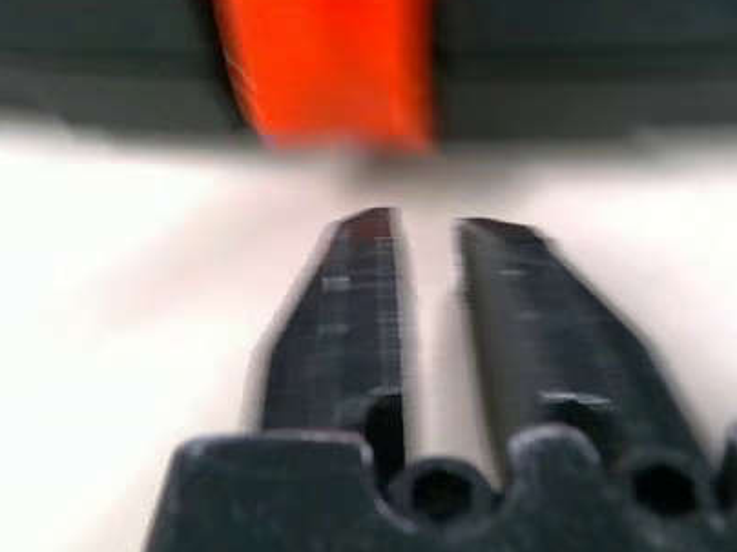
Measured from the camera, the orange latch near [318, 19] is 8.4 centimetres away.
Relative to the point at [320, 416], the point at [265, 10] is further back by 2.0 centimetres.
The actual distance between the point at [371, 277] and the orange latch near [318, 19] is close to 3.2 centimetres.
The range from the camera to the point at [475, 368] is 10.2 centimetres.
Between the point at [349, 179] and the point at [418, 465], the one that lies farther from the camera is the point at [349, 179].
